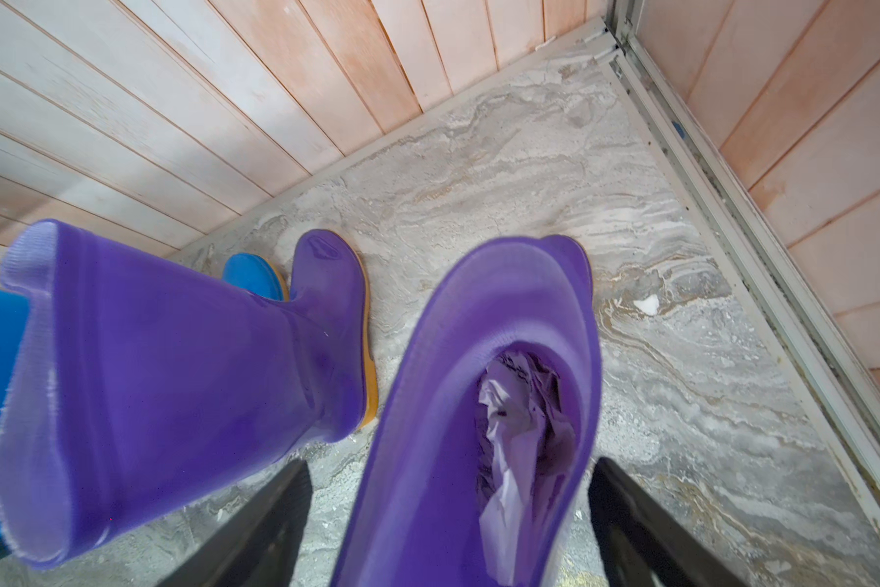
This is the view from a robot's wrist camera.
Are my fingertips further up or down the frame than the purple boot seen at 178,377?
In the frame, the fingertips appear further down.

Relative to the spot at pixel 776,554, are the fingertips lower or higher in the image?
In the image, the fingertips appear higher than the spot at pixel 776,554.

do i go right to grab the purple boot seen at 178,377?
no

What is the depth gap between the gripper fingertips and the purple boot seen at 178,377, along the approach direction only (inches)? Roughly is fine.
Looks like 3 inches.

